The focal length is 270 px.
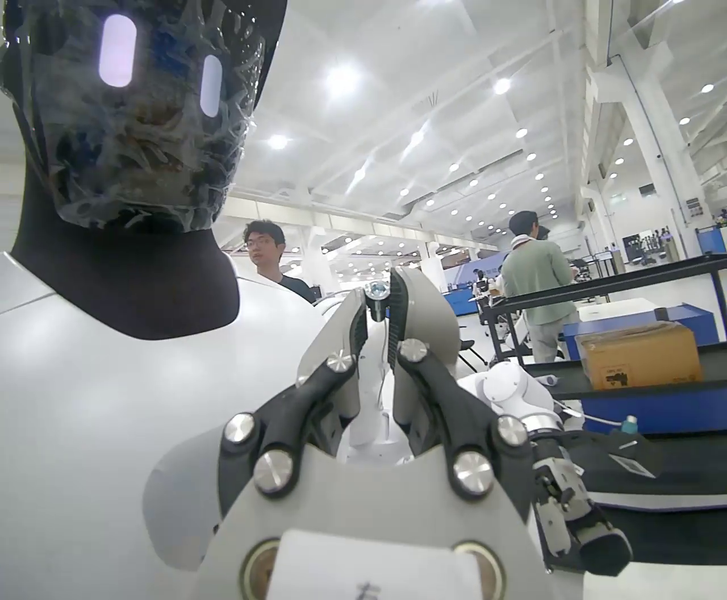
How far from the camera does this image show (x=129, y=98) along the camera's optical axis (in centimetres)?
13.4

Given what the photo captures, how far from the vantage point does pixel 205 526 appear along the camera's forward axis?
120mm

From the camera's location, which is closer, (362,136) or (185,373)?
(185,373)

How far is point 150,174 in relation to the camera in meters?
0.157

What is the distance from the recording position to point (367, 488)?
0.057 meters

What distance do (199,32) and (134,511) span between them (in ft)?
0.828

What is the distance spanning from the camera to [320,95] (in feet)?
11.214

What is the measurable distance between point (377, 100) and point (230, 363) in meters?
4.323

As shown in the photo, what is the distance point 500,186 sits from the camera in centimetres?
606.9

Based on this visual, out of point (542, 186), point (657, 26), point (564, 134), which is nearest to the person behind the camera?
point (657, 26)

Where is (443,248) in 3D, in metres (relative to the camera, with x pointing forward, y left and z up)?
(6.509, -1.646, 0.886)

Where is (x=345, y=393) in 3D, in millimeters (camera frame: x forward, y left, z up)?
(85, 9, -34)

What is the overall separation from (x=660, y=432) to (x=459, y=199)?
6002mm

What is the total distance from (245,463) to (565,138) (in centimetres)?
656.3

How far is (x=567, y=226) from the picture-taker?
5.972m

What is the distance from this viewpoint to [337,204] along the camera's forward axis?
5.820 m

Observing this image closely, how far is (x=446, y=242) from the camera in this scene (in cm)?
646.7

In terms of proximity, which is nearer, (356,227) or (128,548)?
(128,548)

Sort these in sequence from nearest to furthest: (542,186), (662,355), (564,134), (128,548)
(128,548)
(662,355)
(564,134)
(542,186)

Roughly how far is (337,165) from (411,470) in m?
5.147

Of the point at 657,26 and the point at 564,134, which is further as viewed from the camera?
the point at 564,134

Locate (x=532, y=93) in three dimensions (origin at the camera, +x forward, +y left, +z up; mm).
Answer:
(3877, -2273, 2802)

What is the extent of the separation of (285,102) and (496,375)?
13.534ft
